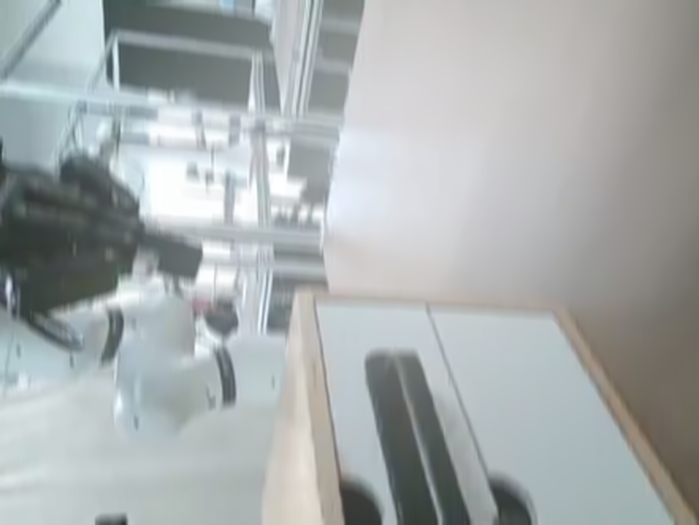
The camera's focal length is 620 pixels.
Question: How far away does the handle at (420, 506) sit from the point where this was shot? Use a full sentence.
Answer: The handle at (420, 506) sits 286 mm from the camera.

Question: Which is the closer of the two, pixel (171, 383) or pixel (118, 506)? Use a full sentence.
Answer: In this photo, of pixel (171, 383) and pixel (118, 506), the one closer to the camera is pixel (171, 383).

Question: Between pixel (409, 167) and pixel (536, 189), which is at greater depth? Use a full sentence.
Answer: Given pixel (409, 167) and pixel (536, 189), the farther one from the lens is pixel (409, 167).

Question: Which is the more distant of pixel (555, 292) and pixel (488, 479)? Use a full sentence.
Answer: Between pixel (555, 292) and pixel (488, 479), the one lying at greater depth is pixel (555, 292).

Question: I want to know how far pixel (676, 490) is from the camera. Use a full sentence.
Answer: Pixel (676, 490) appears at a camera distance of 341 mm.

